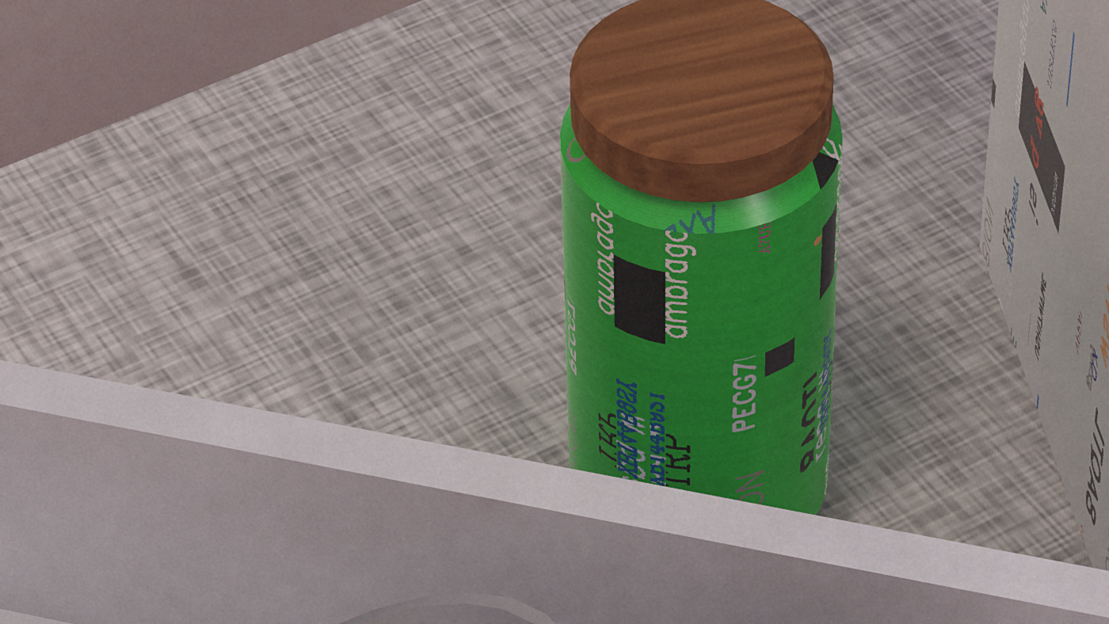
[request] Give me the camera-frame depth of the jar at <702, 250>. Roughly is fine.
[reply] approximately 81 centimetres
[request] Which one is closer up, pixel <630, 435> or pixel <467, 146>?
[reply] pixel <630, 435>
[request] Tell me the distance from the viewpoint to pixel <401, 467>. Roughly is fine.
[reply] approximately 82 centimetres
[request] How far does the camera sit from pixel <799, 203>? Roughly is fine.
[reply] approximately 81 centimetres
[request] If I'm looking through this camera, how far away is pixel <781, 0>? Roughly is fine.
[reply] approximately 104 centimetres
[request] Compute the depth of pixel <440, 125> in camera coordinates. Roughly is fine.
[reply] approximately 101 centimetres
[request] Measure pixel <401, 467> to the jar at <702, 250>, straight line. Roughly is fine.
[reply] approximately 8 centimetres
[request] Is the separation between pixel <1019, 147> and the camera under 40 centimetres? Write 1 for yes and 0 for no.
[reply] 0
